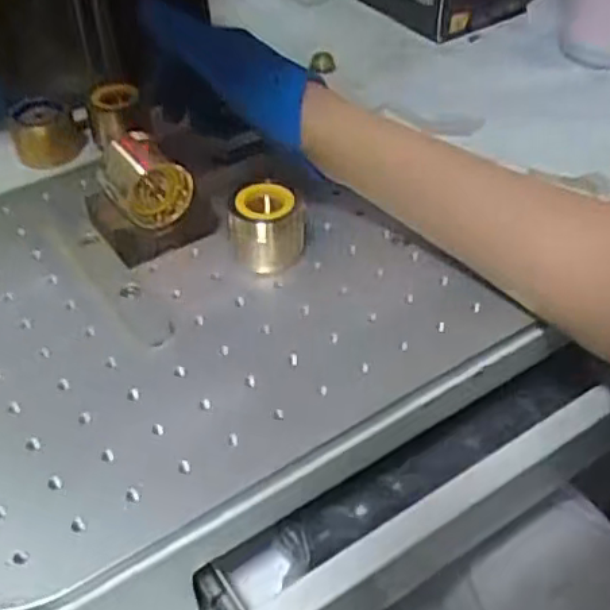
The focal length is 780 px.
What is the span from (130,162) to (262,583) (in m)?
0.231

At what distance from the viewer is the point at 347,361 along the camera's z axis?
38.6 centimetres

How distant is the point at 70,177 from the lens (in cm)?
50.3

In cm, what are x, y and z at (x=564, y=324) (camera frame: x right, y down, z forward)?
(13.9, 1.1, 41.7)

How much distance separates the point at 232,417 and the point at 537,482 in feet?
0.558

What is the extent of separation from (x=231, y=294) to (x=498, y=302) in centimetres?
14.3

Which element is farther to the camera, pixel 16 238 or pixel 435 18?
pixel 435 18

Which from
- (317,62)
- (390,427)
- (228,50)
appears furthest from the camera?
(317,62)

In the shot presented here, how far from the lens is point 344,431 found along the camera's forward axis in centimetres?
35.3

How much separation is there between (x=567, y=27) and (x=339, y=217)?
356 millimetres

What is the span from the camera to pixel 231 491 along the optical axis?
1.100 feet

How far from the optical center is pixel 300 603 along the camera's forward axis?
338mm

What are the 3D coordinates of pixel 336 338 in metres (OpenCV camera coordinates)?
(0.016, 0.017, 0.396)

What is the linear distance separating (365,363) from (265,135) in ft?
0.517

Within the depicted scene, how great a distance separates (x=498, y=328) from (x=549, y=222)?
0.199 ft

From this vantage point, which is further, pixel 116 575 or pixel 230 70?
pixel 230 70

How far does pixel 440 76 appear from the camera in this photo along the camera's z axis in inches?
23.13

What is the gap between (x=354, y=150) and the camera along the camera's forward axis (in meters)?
0.429

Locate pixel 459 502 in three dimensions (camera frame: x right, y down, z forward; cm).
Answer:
(7.5, 9.6, 37.6)

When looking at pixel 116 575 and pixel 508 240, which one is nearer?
pixel 116 575

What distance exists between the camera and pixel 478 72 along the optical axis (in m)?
0.575

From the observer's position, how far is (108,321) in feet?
1.304

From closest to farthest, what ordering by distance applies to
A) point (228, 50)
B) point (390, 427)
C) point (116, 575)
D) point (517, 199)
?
point (116, 575)
point (390, 427)
point (517, 199)
point (228, 50)
